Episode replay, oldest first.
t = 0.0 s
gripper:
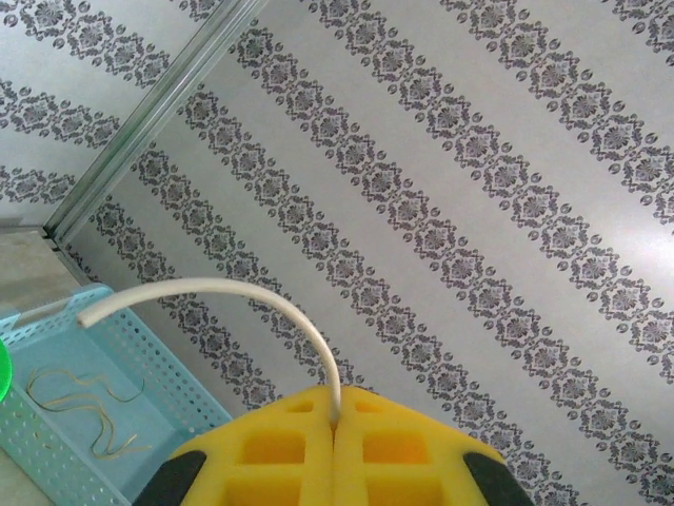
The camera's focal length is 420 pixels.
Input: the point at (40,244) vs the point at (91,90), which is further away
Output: The point at (40,244).
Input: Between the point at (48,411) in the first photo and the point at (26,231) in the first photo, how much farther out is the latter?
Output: 18.9 centimetres.
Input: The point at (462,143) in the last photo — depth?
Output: 60.3 centimetres.
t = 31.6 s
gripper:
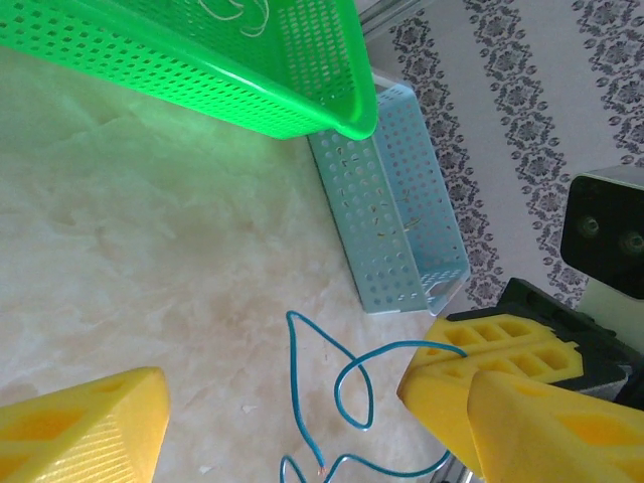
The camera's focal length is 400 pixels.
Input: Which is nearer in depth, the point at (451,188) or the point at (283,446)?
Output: The point at (283,446).
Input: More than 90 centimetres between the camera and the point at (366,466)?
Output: No.
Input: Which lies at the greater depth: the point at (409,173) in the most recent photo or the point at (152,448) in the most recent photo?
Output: The point at (409,173) in the most recent photo.
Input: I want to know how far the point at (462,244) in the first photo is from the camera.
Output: 61.8 centimetres.
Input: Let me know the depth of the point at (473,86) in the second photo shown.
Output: 66.7 centimetres.
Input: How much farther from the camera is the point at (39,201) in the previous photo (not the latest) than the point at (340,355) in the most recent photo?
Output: 27.8 centimetres.
